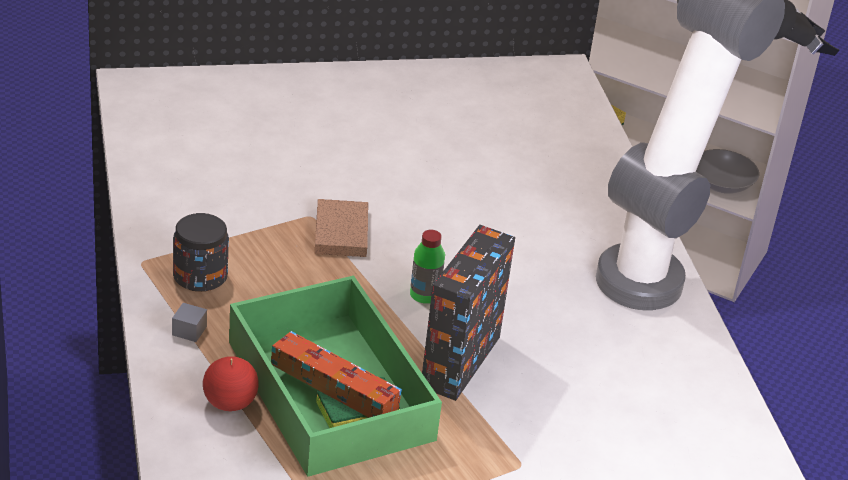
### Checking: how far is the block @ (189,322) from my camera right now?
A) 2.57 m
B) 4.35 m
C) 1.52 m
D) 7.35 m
A

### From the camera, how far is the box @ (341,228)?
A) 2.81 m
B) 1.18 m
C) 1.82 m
A

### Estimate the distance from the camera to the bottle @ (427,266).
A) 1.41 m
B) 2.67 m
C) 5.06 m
B

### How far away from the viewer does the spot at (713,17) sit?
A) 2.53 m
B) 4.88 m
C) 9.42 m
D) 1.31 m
A

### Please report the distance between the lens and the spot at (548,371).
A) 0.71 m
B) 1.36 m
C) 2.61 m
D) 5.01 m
C

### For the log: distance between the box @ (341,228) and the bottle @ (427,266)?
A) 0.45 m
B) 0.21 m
B

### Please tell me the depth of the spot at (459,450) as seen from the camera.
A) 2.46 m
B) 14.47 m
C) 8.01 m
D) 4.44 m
A

